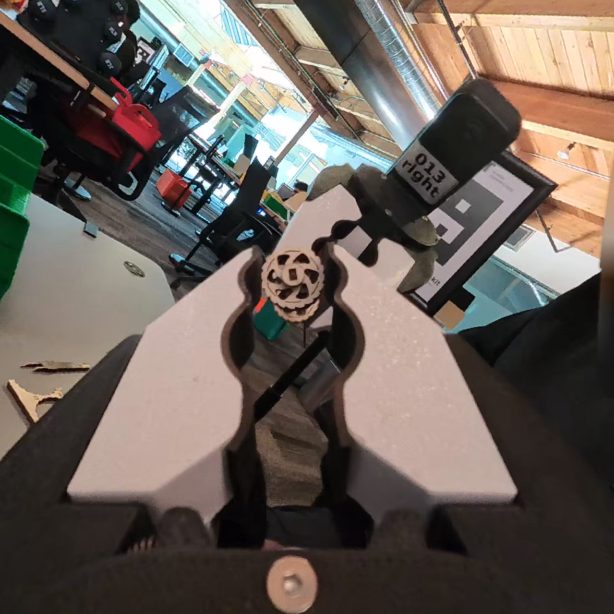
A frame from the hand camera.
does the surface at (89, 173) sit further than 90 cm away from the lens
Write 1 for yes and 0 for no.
1
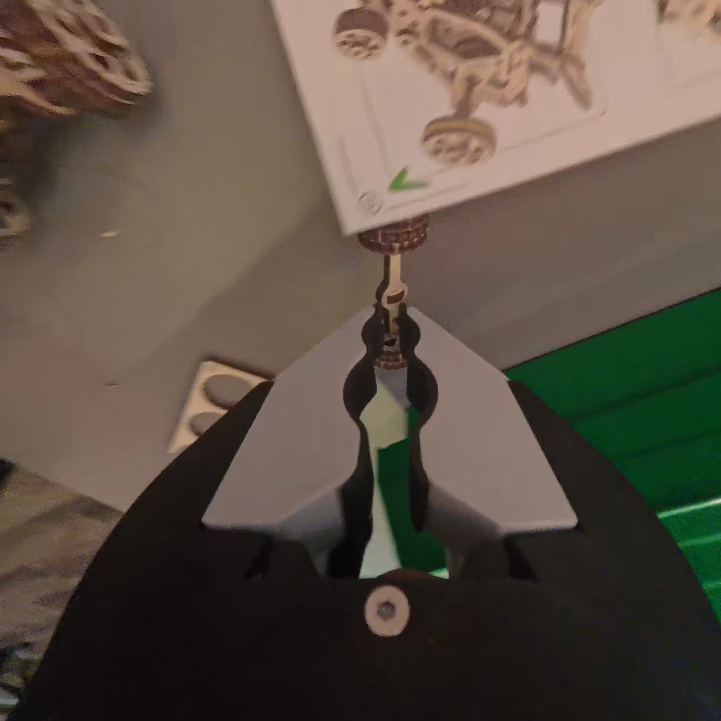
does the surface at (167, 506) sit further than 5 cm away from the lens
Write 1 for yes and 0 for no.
1
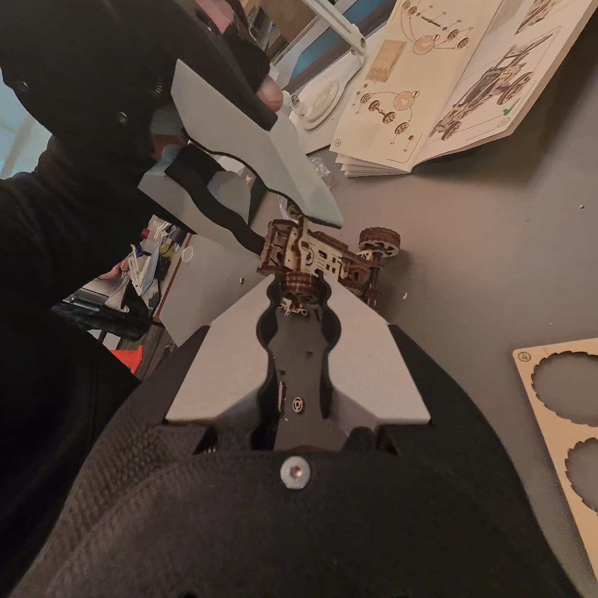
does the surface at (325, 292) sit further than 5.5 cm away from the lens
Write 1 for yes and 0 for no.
1
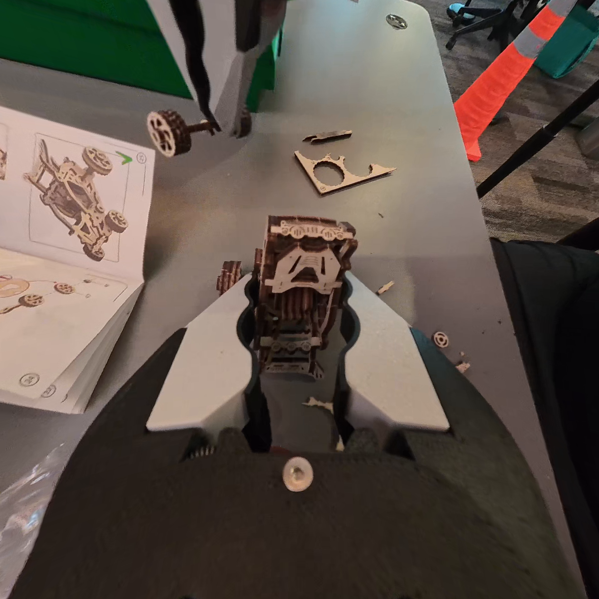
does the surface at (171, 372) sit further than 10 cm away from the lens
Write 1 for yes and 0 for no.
0
